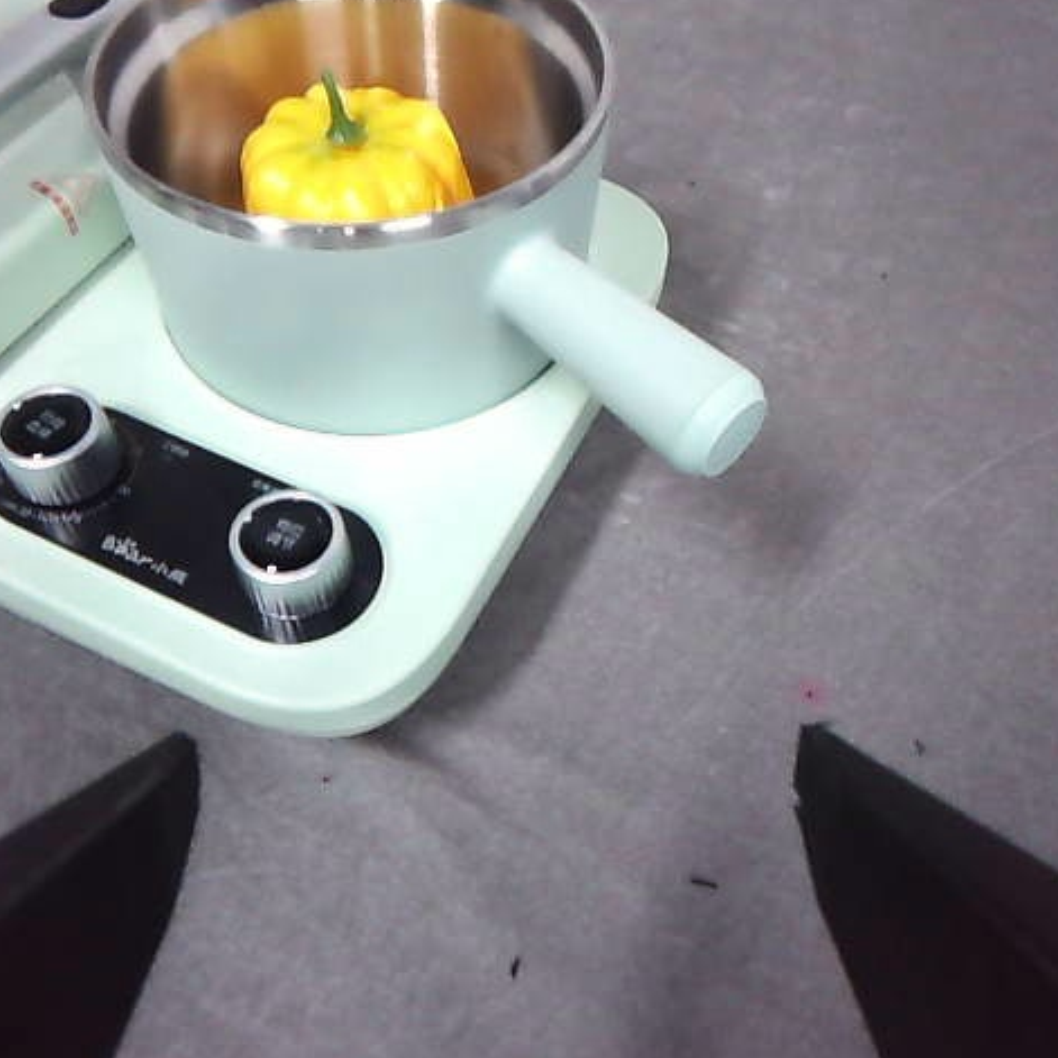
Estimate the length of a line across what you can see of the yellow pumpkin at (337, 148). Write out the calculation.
Actual span ≈ 7.3 cm
Endpoints: (238, 155), (453, 141)
Apparent span = √((453 − 238)² + (155 − 141)²) = 215 px
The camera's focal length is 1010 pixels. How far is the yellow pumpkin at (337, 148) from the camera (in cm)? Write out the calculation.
Depth = focal length × actual span ÷ apparent span = 1010 × 7.3 ÷ 215 = 34.3 cm
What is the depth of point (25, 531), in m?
0.307
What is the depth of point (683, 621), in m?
0.357
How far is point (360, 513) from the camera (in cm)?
31.4
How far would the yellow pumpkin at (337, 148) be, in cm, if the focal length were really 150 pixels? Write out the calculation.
Depth = focal length × actual span ÷ apparent span = 150 × 7.3 ÷ 215 = 5.1 cm
